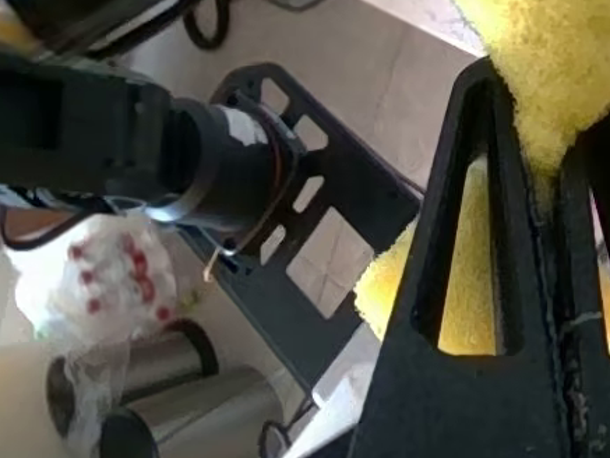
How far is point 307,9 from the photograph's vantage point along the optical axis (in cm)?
187.4

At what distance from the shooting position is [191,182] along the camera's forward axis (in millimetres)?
609

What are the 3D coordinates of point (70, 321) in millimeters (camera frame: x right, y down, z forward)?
(-502, 193, 2141)

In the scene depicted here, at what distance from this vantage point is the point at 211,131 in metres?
0.617

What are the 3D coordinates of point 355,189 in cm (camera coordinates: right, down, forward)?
(3.7, -3.0, 64.6)

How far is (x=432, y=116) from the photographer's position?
5.422 feet

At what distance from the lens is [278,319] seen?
0.675 m

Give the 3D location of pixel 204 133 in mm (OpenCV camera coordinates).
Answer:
(-64, -65, 612)

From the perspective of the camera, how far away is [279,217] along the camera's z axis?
671mm

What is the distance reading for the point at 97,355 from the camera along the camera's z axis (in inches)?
81.13

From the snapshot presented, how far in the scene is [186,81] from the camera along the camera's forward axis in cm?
216.5

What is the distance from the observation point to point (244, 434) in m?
2.033

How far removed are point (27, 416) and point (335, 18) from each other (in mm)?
1048
